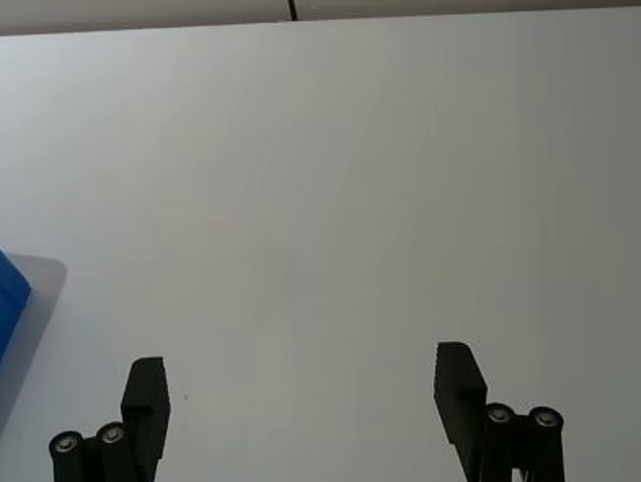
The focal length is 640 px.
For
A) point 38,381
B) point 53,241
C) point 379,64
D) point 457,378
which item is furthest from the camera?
point 379,64

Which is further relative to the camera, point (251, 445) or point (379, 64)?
point (379, 64)

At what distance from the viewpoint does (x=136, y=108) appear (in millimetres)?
444

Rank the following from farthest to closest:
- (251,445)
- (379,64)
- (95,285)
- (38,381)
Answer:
(379,64) > (95,285) > (38,381) > (251,445)

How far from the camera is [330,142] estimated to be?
1.299 feet

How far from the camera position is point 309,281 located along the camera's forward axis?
1.120ft

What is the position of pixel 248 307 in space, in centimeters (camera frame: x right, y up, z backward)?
(-3.8, -3.5, -33.7)

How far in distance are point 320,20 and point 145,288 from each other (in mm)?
251

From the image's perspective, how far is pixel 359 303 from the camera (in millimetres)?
330

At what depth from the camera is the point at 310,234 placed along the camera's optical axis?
1.178 ft

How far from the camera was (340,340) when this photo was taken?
12.56 inches

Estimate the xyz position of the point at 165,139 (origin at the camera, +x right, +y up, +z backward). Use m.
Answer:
(-0.104, 0.068, -0.421)

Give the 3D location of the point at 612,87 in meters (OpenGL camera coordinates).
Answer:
(0.173, 0.092, -0.387)

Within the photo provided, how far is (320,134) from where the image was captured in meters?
0.401

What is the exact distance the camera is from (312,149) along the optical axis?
39.6cm

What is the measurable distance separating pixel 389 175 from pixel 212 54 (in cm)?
18.1

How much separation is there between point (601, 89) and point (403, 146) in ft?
0.401

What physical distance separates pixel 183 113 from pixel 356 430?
0.248 metres

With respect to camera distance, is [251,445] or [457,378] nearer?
[457,378]

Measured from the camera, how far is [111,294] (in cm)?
35.5

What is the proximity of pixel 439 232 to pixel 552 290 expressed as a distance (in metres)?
0.063

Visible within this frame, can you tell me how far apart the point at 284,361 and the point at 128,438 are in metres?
0.172
